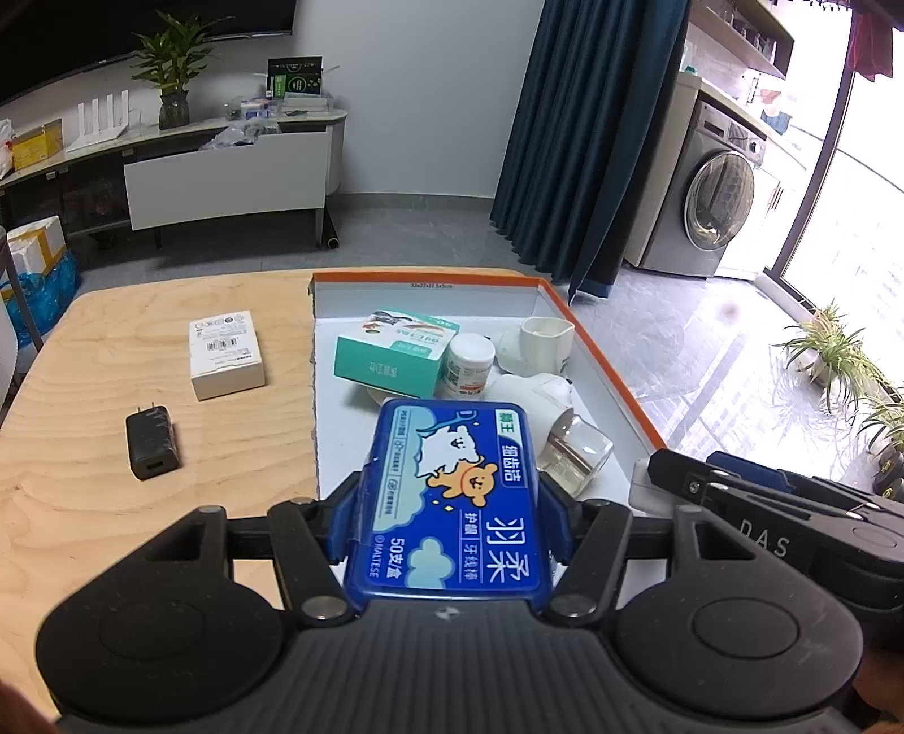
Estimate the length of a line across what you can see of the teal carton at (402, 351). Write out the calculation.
True size ≈ 7.1 cm
Edges: (340, 335), (442, 362)
Apparent size = √((442 - 340)² + (362 - 335)²) = 106 px
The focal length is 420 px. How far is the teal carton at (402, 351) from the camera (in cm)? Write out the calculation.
Distance = focal length × true size / apparent size = 420 × 7.1 / 106 = 28.1 cm
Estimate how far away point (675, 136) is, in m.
1.26
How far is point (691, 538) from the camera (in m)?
0.08
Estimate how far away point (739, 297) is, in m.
1.83
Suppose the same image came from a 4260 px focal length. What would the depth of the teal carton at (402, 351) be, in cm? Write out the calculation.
Distance = focal length × true size / apparent size = 4260 × 7.1 / 106 = 285.3 cm
